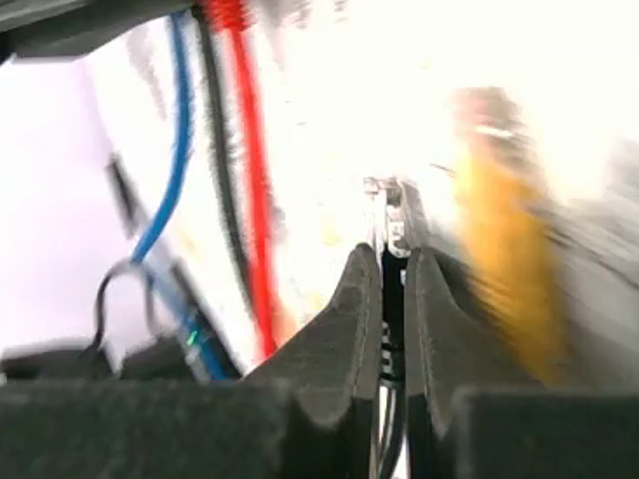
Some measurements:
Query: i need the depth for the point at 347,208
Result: 7.2 inches.
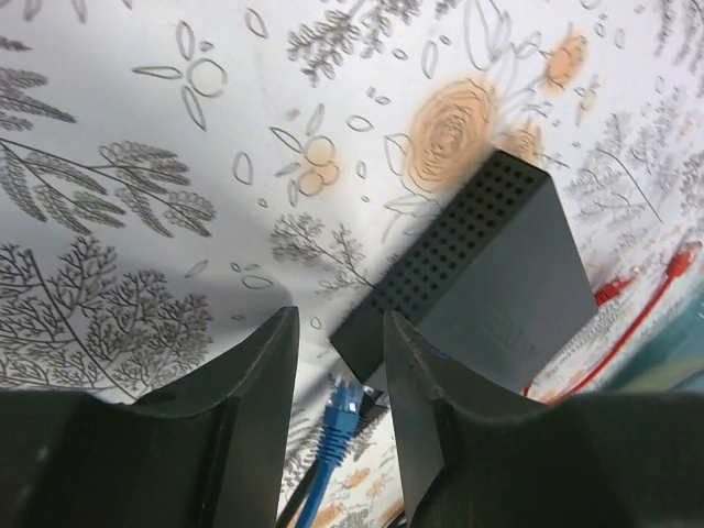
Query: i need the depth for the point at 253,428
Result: 3.2 inches.
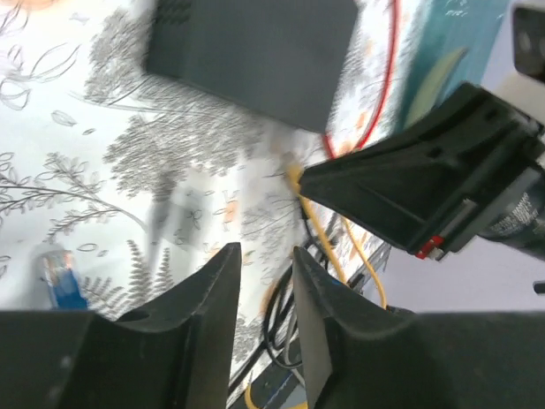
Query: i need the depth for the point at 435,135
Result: 8.0 inches.
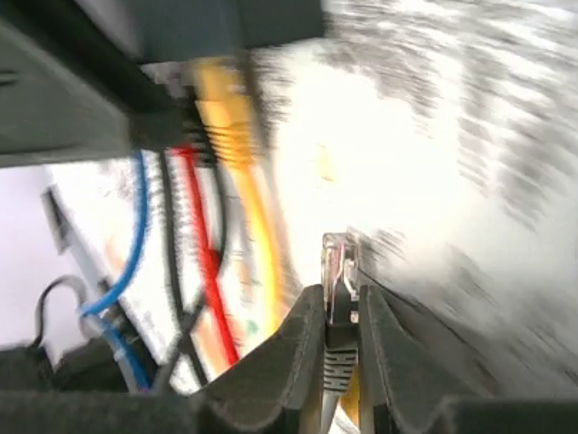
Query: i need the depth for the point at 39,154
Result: 6.3 inches.
